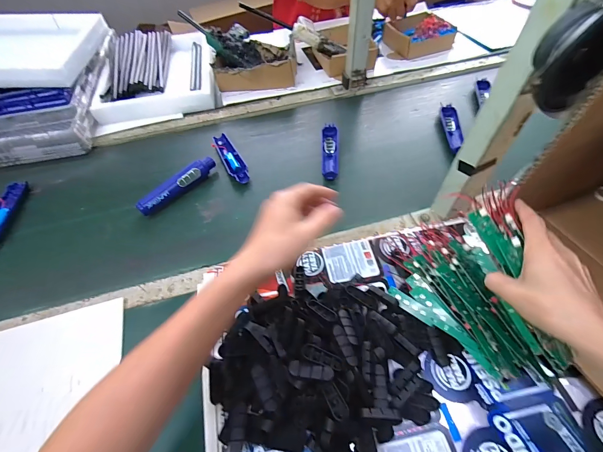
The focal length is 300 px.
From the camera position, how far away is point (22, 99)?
699mm

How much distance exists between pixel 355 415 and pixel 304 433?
0.205 ft

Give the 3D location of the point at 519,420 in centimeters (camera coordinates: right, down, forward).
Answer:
(25.3, 22.6, 34.5)

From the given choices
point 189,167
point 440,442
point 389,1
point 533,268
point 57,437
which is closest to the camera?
point 57,437

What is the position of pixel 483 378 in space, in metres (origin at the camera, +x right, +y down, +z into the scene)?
(0.229, 0.193, 0.375)

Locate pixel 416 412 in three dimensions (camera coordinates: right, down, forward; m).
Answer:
(0.135, 0.218, 0.347)

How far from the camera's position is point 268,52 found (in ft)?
2.885

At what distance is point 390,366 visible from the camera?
1.272 feet

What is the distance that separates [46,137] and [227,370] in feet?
2.239

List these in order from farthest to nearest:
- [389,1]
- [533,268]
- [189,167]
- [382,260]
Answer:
[389,1]
[189,167]
[382,260]
[533,268]

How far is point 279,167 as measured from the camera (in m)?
0.648

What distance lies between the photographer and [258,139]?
0.696 m

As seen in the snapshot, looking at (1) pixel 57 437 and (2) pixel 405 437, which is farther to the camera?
(2) pixel 405 437

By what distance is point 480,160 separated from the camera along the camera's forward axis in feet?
1.341

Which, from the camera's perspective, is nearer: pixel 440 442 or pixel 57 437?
pixel 57 437

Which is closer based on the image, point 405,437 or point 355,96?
point 405,437

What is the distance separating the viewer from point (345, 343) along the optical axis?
0.348 metres

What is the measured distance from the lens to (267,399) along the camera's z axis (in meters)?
0.322

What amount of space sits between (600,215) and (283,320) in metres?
0.604

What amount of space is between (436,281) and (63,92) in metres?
0.892

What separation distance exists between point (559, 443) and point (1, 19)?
143.8 cm

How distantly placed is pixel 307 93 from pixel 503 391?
0.738 meters

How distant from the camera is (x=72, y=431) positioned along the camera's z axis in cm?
21.6
